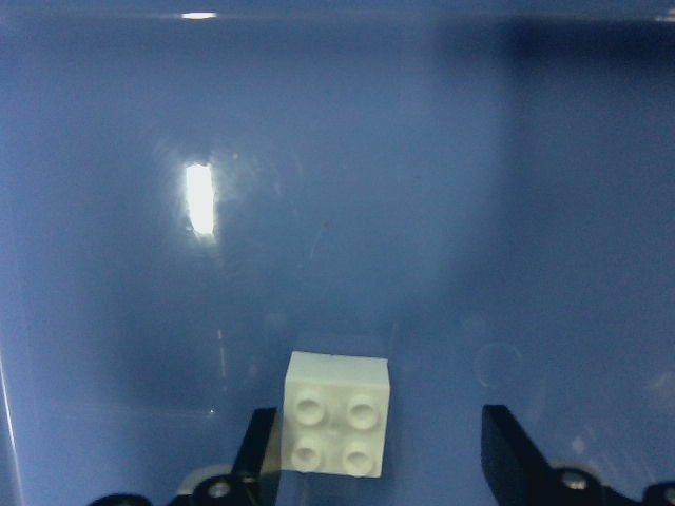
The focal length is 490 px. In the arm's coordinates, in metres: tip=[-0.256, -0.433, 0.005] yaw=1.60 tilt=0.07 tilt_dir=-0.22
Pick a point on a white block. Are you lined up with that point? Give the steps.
White block: pixel (335, 394)
Where the gripper would land: (378, 430)
Error right in the image ≈ -0.013 m
Error up in the image ≈ 0.018 m
Image right, in the arm's axes = (cos(yaw), sin(yaw)) = (cos(1.60), sin(1.60)) = (-0.029, 1.000)
Image up, in the arm's axes = (-sin(yaw), cos(yaw)) = (-1.000, -0.029)
Move = error right × image right + error up × image up = -0.013 × (-0.029, 1.000) + 0.018 × (-1.000, -0.029) = (-0.018, -0.014) m
Target = tip + move = (-0.256, -0.433) + (-0.018, -0.014) = (-0.274, -0.447) m
Distance to move = √((-0.018)² + (-0.014)²) = 0.023 m
Lined up (within 0.02 m)? 0.023 ≥ 0.02, so no
